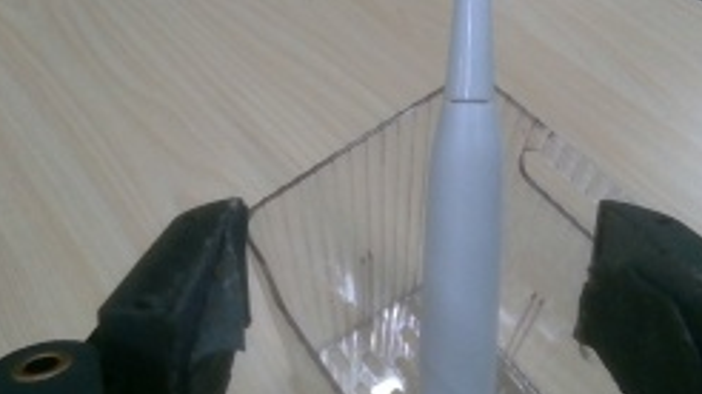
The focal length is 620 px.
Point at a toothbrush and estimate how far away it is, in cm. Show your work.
Pixel: (469, 229)
Opposite edges: (429, 197), (501, 200)
Span in pixels = √((501 - 429)² + (200 - 197)²) = 72 px
Real span ≈ 2.1 cm
Depth = focal length · real span / span in pixels = 620 · 2.1 / 72 = 18.1 cm
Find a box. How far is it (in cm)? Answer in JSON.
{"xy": [329, 229], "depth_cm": 20.6}
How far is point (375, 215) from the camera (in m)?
0.219
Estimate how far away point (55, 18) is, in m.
0.399
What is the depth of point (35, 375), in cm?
6.3
